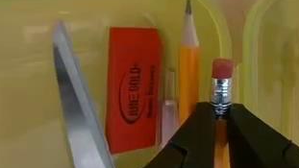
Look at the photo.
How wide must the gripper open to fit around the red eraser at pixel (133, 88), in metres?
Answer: 0.022 metres, roughly.
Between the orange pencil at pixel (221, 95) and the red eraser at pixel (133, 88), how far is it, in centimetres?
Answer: It's about 4.6 centimetres.
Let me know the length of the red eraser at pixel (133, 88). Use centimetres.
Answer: around 5.4 centimetres
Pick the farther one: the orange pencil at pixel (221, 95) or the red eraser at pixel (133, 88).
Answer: The red eraser, it's more distant.
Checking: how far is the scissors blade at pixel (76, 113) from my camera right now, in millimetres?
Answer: Estimated at 133 millimetres.
